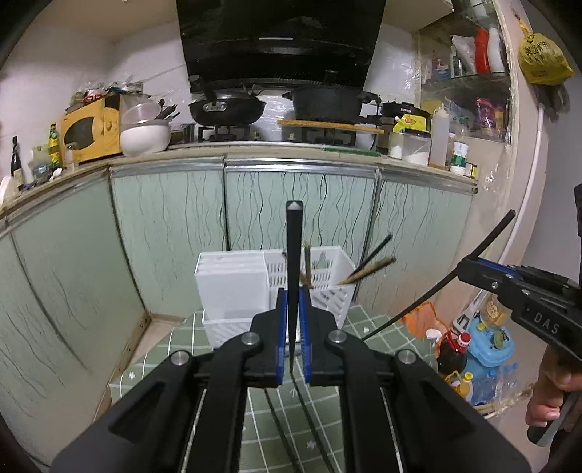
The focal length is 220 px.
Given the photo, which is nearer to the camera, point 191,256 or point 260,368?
point 260,368

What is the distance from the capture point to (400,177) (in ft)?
1.964

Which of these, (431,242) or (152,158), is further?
(431,242)

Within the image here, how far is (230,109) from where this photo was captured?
68.6 cm

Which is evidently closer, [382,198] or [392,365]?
[392,365]

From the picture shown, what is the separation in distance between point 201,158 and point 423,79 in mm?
1238

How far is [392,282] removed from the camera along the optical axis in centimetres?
77.3

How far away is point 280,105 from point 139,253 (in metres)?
0.962

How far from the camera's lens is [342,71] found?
82.3 centimetres

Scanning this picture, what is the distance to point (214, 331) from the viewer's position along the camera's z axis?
0.319 metres

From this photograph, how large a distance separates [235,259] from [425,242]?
0.676 m

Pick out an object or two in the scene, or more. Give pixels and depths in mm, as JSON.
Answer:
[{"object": "white utensil caddy", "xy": [232, 280], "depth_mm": 307}]

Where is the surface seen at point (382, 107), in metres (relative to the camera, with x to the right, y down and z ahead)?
(0.445, -0.646, 0.877)

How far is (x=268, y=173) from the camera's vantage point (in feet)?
1.995

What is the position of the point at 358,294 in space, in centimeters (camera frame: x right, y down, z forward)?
(25.5, 20.1, 79.4)

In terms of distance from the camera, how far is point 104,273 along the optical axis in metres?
0.588

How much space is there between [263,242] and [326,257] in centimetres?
34.8

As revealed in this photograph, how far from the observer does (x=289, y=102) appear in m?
0.999
